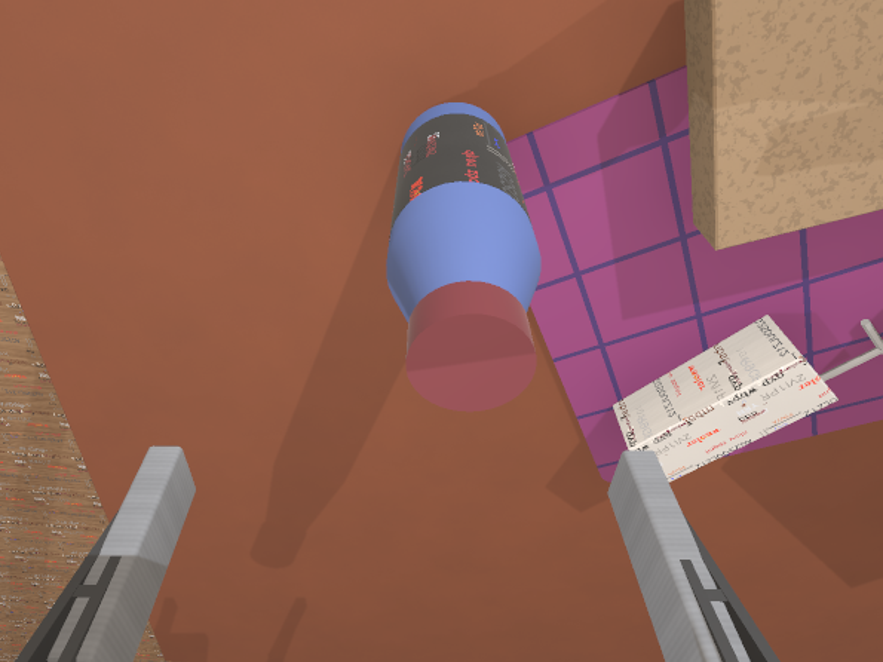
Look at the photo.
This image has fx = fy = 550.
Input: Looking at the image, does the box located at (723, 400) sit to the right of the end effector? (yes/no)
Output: yes
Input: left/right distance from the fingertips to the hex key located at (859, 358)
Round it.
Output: 24 cm to the right
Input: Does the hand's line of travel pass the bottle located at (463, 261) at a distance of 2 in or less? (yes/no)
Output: yes
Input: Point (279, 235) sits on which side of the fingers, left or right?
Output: left
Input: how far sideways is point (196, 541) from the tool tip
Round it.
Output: 16 cm to the left
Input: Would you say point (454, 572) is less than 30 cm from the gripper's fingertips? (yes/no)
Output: no
